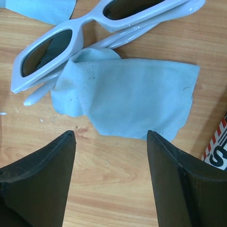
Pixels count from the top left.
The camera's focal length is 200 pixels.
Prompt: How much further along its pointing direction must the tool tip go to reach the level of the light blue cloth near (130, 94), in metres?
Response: Around 0.035 m forward.

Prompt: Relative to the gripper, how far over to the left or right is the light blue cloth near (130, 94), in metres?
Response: Best guess: 0.021 m right.

